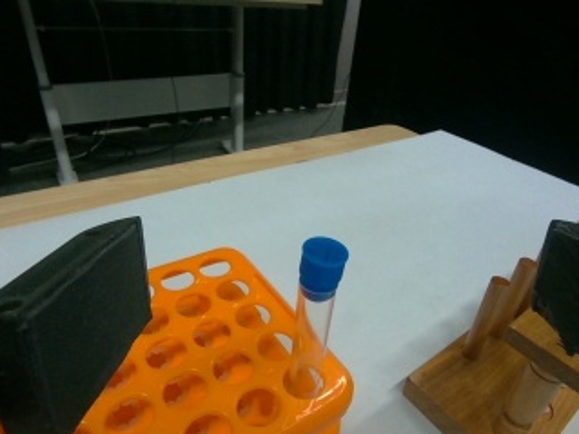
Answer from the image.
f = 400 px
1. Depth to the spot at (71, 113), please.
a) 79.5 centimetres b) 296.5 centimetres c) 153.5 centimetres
c
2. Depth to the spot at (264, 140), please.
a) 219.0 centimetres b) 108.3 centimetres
a
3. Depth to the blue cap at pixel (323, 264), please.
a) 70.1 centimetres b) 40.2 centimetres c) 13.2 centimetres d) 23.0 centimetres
c
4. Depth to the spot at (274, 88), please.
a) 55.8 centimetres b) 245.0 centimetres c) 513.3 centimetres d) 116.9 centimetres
b
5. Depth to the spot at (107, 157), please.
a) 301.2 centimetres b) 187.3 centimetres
b
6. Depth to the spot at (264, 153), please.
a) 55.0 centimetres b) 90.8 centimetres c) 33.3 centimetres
a
